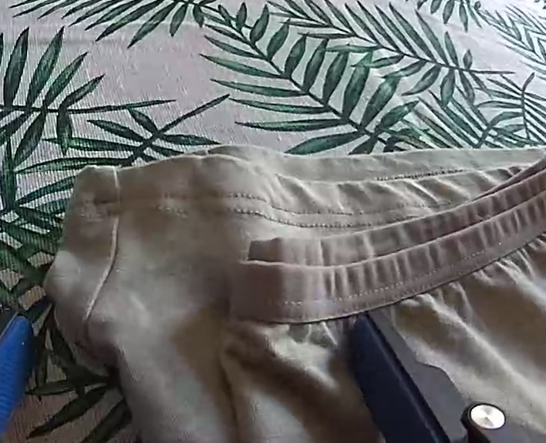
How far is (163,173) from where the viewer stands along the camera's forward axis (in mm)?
124

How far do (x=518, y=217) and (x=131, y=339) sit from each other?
0.120m

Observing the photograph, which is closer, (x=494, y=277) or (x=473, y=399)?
(x=473, y=399)

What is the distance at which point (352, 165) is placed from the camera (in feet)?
0.540

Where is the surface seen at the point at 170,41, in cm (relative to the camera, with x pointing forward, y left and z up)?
(19.6, 4.3, 8.0)

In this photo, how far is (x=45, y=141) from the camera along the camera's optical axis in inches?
5.86

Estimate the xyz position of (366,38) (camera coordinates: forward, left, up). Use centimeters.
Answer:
(22.9, -5.0, 9.2)

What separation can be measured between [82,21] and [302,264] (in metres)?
0.161

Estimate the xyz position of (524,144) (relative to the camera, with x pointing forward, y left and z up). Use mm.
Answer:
(208, -124, 35)

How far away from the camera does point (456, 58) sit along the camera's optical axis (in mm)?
241

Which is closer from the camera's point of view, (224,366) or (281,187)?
(224,366)

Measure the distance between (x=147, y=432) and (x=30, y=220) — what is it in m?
0.075

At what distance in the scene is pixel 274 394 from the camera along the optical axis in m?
0.098

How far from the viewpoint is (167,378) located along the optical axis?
0.319ft

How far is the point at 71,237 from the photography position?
0.374 feet

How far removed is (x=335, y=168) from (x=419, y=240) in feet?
0.151

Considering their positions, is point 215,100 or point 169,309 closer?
point 169,309

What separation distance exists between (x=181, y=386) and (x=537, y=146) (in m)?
0.197

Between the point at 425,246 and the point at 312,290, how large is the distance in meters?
0.036

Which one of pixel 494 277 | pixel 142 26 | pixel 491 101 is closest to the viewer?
pixel 494 277

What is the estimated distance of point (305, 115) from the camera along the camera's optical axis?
0.183m

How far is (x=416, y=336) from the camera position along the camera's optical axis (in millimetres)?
115

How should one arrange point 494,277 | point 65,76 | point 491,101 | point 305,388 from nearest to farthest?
1. point 305,388
2. point 494,277
3. point 65,76
4. point 491,101
